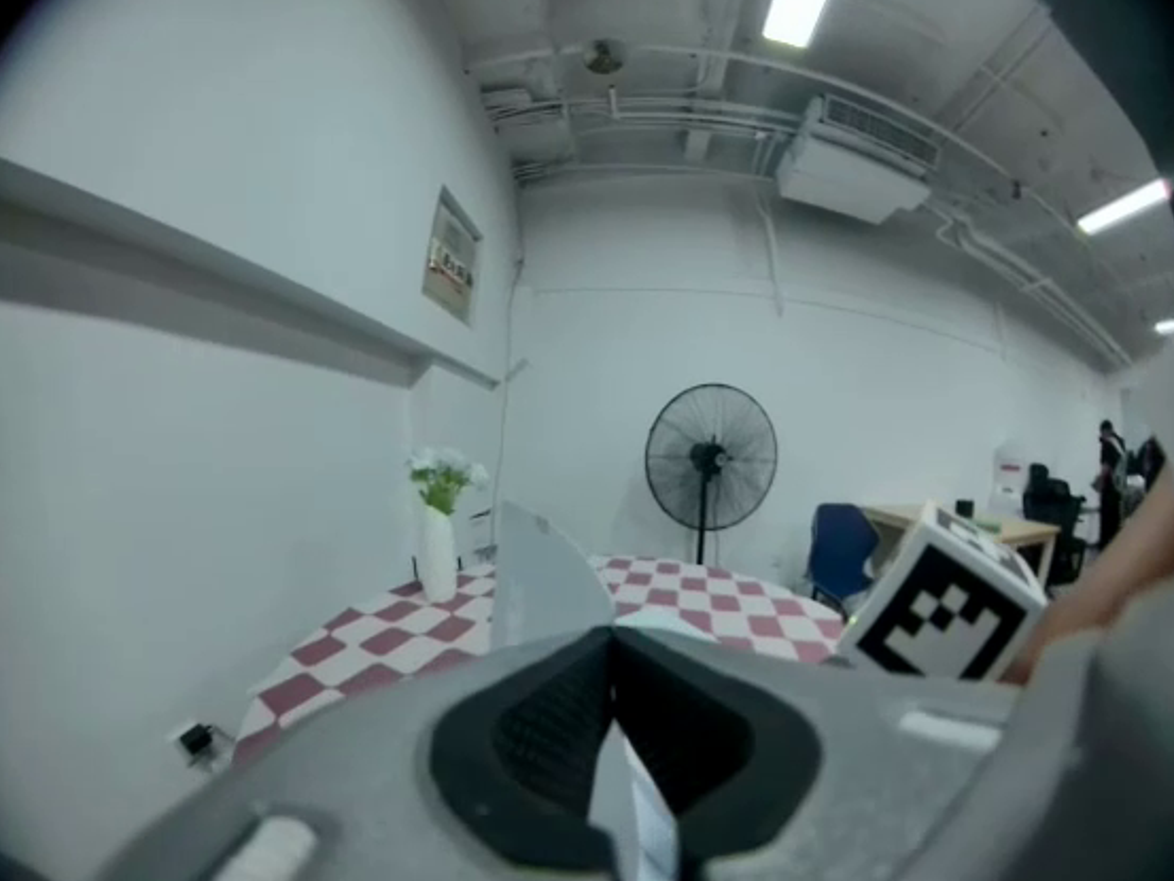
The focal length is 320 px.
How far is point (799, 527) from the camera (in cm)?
186.3
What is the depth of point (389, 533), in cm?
115.8
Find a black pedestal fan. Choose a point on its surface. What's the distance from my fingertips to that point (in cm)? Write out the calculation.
Where the fingertips would meet: pixel (622, 617), depth: about 11.0 cm
Black pedestal fan: pixel (710, 442), depth: about 159.9 cm
Ahead = object depth - fingertip depth = 159.9 - 11.0 = 148.9 cm
Right of the fingertips: about 55.5 cm
Down from the fingertips: about -19.7 cm
Total distance = sqrt(ahead^2 + right^2 + down^2) = sqrt(148.9^2 + 55.5^2 + (-19.7)^2) = 160.1 cm
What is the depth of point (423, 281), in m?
1.05
